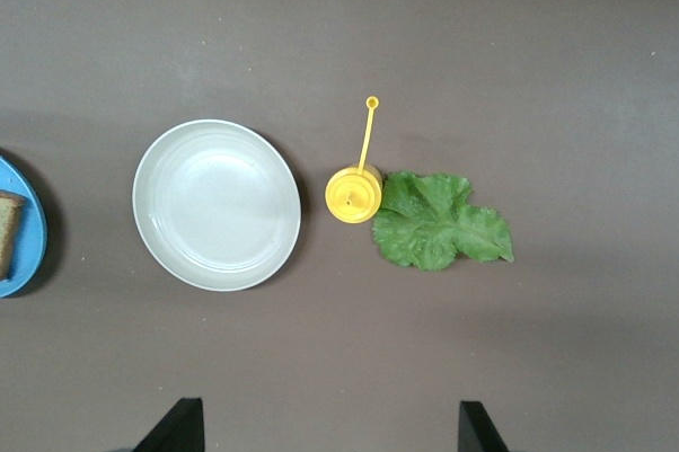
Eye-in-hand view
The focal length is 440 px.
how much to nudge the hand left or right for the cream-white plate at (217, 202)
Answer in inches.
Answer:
6.3 in to the left
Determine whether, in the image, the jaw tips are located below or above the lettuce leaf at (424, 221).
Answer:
Below
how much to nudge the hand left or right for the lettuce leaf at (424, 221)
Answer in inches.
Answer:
3.3 in to the right
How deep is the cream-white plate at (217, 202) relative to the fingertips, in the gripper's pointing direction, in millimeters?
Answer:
Around 366 mm
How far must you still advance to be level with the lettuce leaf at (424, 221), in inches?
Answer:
Around 13.6 in
